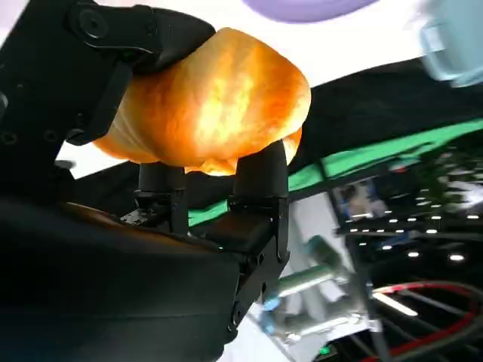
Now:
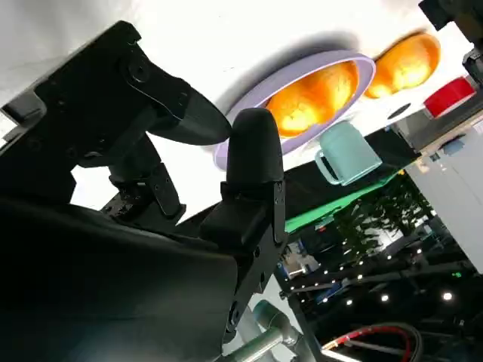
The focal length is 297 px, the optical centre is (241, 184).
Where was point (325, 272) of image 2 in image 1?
[392, 221]
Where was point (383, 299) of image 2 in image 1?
[453, 258]
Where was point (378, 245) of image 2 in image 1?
[462, 201]
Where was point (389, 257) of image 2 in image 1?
[471, 216]
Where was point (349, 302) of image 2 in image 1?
[413, 254]
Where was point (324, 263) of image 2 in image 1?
[393, 211]
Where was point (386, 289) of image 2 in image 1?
[460, 249]
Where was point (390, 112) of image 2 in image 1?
out of view
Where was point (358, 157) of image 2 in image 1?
out of view
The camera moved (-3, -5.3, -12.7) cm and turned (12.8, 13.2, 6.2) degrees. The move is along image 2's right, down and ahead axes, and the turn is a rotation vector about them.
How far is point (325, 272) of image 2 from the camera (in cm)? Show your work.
In image 1: (392, 221)
Lens distortion: small
With the camera's turn undone = (392, 221) rotated by (-12.8, -13.2, -6.2) degrees = (325, 273)
Shift in y = 273 - 272 = 1 px, too small to triangulate
Depth by eye ~ 389.9 cm
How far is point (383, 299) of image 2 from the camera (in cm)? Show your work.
In image 1: (453, 258)
Lens distortion: small
With the camera's turn undone = (453, 258) rotated by (-12.8, -13.2, -6.2) degrees = (383, 300)
Shift in y = 300 - 299 = 1 px, too small to triangulate
Depth by eye ~ 350.0 cm
